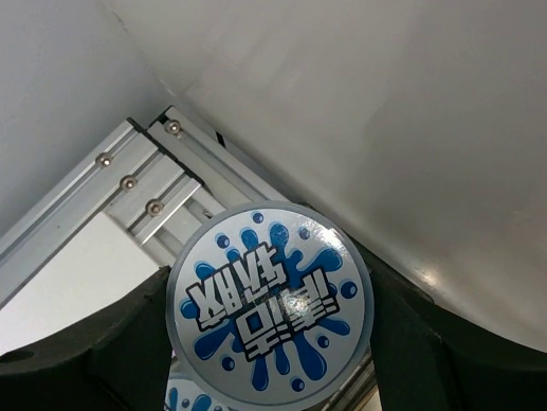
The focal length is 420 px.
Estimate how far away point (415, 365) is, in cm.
9.4
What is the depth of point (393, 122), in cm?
15.0
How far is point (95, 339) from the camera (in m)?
0.085
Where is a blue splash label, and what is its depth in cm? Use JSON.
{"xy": [269, 306], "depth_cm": 11.8}
